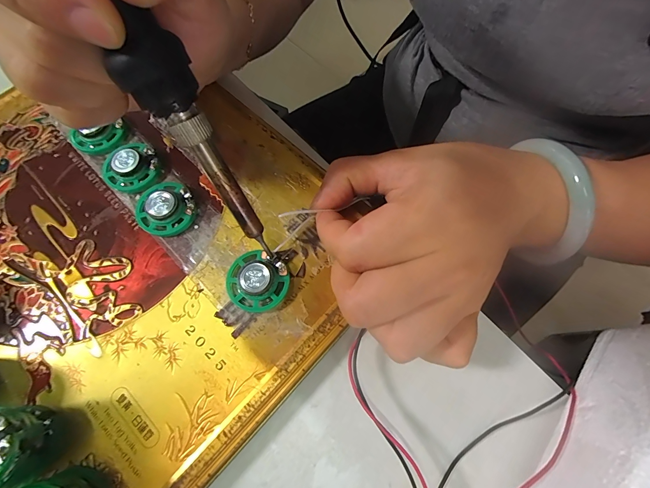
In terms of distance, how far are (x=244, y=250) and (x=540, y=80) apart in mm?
198

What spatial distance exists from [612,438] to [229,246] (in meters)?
0.16

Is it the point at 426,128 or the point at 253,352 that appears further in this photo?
the point at 426,128

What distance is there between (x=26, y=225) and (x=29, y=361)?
0.07 metres

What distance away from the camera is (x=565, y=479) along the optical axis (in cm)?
10.8

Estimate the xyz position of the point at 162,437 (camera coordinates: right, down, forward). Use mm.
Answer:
(-64, 76, 121)

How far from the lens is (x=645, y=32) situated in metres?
0.14

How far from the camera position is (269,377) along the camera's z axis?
0.13m

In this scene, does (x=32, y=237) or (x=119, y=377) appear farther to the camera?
(x=32, y=237)

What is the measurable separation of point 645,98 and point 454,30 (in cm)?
11.2

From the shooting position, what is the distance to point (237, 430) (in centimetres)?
12.2

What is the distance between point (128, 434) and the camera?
0.12 m

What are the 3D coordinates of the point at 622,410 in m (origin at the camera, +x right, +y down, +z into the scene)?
(0.102, 0.057, 0.105)

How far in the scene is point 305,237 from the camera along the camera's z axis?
0.15 meters

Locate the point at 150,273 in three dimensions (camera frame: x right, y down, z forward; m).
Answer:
(-0.081, 0.014, 0.143)

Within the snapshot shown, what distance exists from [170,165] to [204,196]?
2.7cm

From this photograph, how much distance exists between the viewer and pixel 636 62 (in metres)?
0.15

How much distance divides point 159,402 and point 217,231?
0.250 ft

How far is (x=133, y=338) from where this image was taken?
0.440 ft

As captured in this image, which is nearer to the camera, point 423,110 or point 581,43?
point 581,43

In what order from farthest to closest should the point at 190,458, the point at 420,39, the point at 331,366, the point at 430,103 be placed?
the point at 420,39 → the point at 430,103 → the point at 331,366 → the point at 190,458

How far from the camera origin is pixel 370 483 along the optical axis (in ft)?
0.42

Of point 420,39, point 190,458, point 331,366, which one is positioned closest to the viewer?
point 190,458
